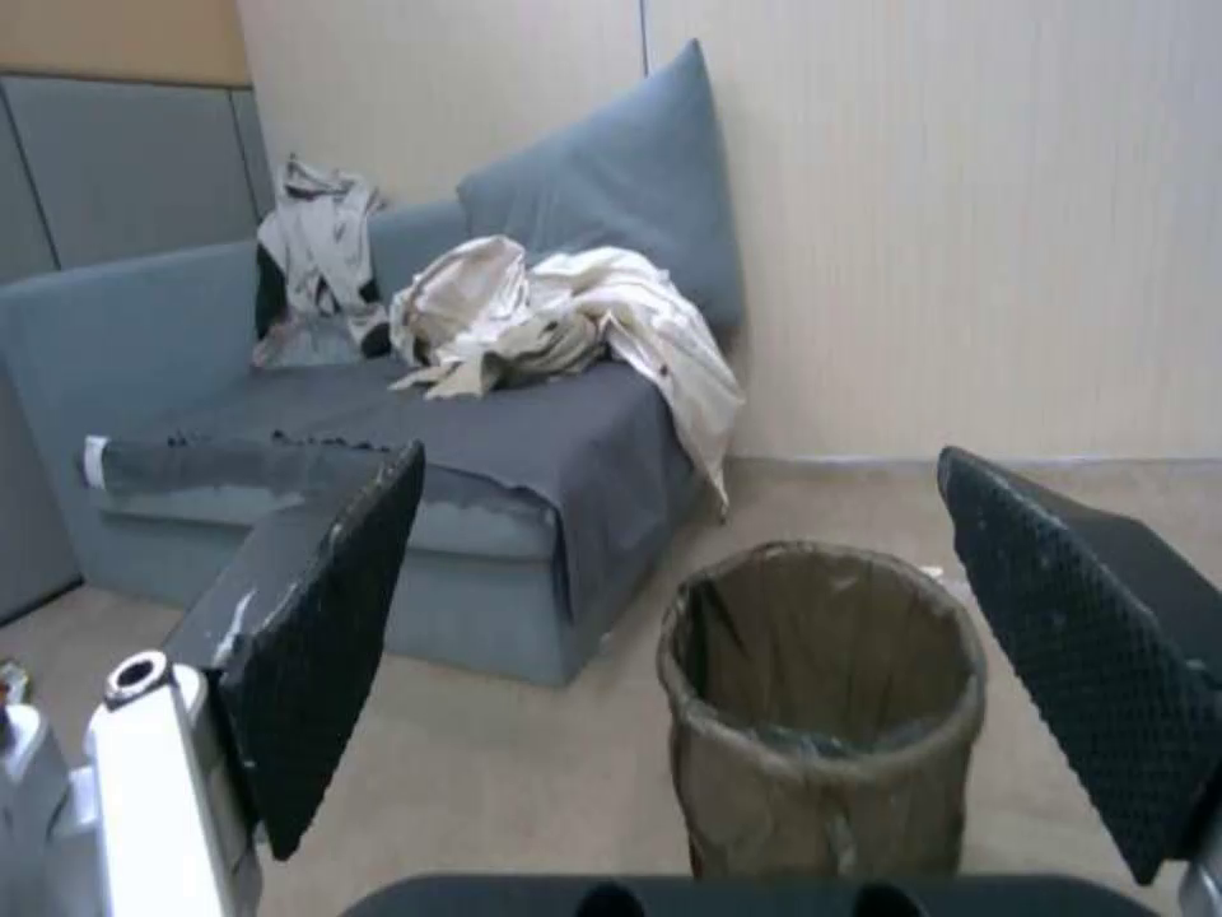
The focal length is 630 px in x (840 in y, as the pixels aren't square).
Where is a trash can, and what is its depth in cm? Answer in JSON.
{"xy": [821, 670], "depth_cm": 60.7}
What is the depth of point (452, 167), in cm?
163.3
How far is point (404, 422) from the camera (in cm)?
105.6
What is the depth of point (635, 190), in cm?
129.1
